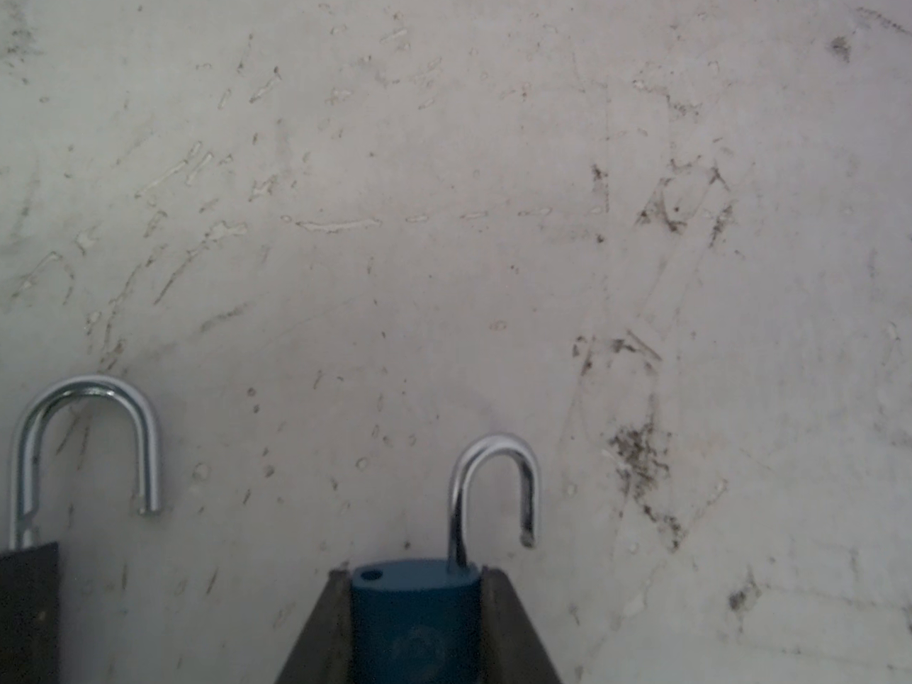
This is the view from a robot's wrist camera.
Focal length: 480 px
how far do the fingers have to go forward to get to the shackle located at 71,390
=> 2.6cm
whats the distance gripper tips -> the blue padlock located at 416,599
=> 0.9cm
Which way in the onboard image, up or down, gets the tool pointing at the shackle located at 71,390?
=> Up
The shackle located at 71,390 sits on which side of the fingers, left or right?
=> Left
